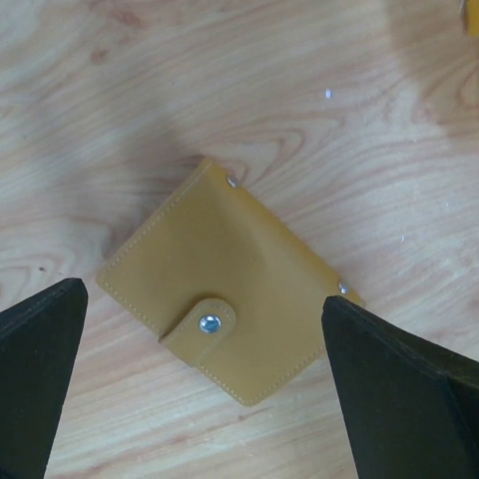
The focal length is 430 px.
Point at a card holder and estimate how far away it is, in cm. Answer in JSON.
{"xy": [218, 278], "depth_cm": 19.5}
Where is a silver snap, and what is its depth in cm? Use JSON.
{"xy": [210, 321], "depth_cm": 19.6}
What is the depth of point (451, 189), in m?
0.200
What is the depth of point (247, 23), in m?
0.182
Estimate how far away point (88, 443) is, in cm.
24.7
